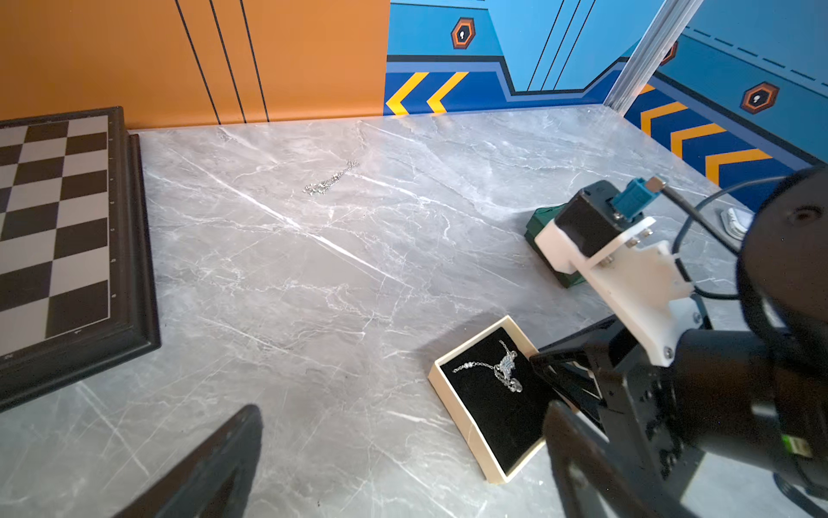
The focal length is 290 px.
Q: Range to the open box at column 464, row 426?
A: 222 mm
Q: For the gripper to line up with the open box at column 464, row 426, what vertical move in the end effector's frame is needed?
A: 122 mm down
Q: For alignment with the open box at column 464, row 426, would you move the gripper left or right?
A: Right
